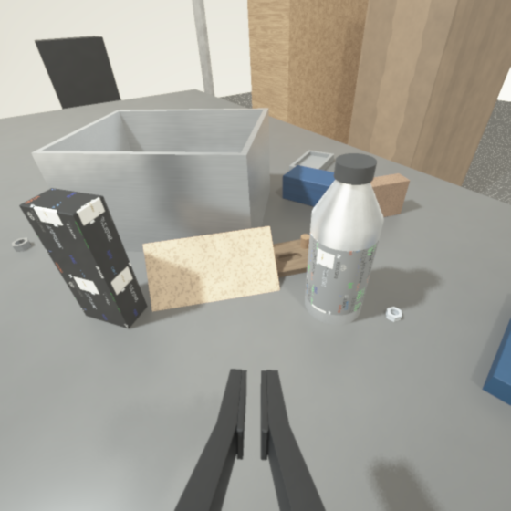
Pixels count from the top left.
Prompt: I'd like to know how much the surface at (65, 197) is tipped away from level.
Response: roughly 0°

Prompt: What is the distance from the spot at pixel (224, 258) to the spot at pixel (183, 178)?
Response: roughly 9.9 centimetres

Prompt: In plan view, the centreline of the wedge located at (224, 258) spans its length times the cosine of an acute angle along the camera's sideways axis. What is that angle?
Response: roughly 10°

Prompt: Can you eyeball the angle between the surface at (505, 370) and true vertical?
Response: roughly 90°

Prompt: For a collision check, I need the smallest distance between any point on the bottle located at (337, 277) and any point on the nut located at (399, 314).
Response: roughly 2.5 centimetres

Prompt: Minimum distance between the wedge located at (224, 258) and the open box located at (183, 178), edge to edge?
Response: roughly 1.4 centimetres

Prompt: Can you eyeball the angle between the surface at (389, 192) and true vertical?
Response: roughly 0°

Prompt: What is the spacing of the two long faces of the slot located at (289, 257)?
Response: roughly 1.3 centimetres

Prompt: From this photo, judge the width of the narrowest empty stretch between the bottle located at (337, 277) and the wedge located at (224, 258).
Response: roughly 3.0 centimetres

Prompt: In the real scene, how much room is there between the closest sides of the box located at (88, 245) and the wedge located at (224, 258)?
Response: roughly 0.5 centimetres

